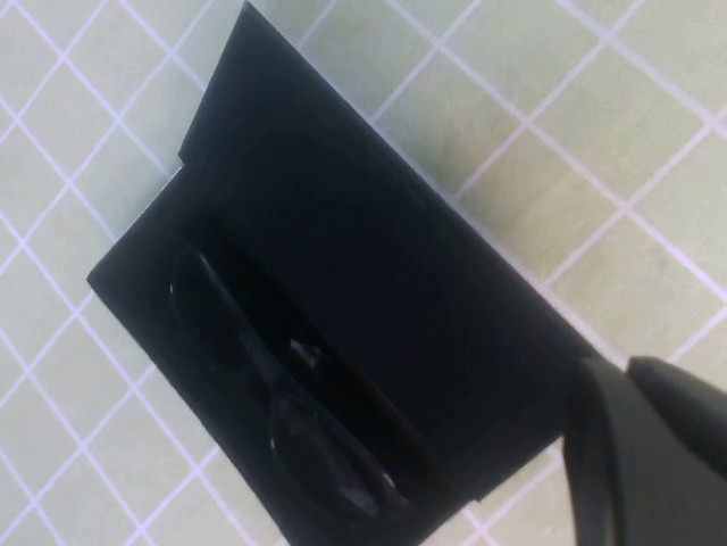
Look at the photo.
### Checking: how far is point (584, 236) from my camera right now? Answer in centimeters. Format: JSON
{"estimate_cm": 25.8}

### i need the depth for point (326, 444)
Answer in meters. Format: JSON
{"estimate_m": 0.247}

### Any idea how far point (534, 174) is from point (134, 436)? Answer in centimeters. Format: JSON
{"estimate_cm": 21.0}

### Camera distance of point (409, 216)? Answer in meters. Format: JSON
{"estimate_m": 0.217}

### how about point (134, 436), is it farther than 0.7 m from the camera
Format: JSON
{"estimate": false}

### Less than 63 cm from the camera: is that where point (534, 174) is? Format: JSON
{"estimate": true}

